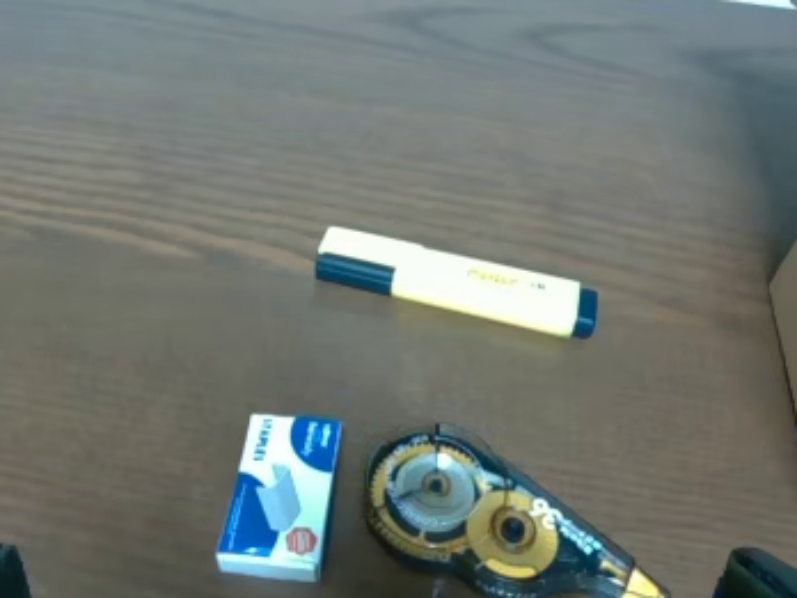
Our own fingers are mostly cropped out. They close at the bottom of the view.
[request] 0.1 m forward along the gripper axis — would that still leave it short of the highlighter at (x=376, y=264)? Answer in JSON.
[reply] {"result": true}
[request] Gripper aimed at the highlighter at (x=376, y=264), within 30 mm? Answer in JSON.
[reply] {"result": false}
